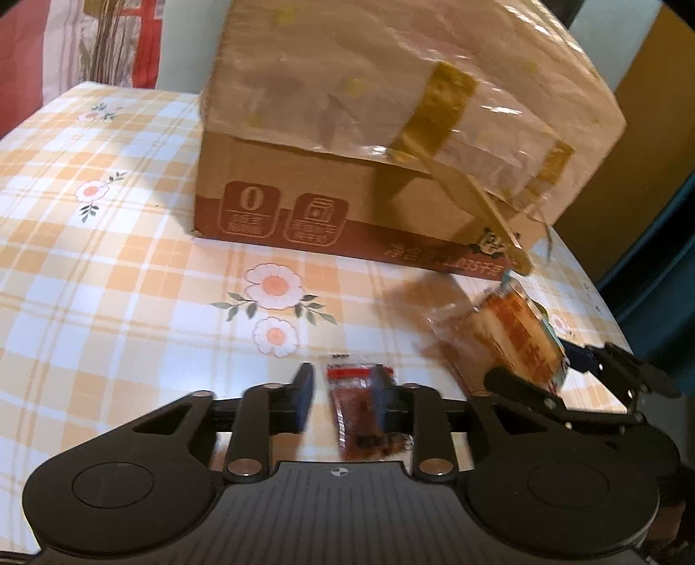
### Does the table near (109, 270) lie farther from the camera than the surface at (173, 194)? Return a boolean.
False

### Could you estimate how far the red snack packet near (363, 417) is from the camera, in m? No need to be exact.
Depth: 0.16 metres.

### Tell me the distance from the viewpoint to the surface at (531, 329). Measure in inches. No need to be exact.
It's roughly 7 inches from the lens.

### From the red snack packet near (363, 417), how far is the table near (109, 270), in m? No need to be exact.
It comes to 0.18 metres.

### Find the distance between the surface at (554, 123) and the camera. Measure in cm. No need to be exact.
That's 16 centimetres.

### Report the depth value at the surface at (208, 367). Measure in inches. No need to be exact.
The surface at (208, 367) sits about 6 inches away.

